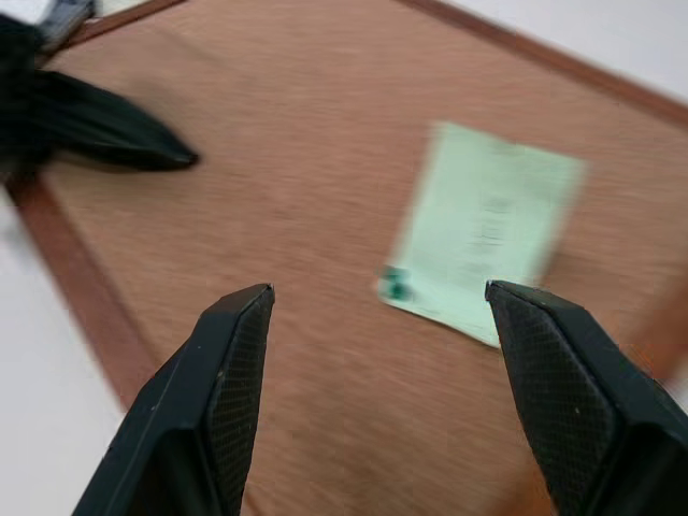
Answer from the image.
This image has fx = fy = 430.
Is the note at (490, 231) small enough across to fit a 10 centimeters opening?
Yes

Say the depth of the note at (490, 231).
About 165 millimeters

